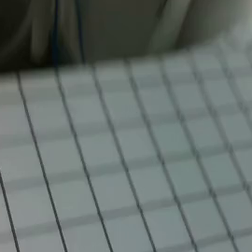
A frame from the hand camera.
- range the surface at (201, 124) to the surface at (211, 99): 4.0 cm
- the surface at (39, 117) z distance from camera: 54.9 cm
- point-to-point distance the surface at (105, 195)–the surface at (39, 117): 10.3 cm
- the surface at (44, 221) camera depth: 48.2 cm
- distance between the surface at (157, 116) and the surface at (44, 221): 16.7 cm
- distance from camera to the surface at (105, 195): 50.8 cm
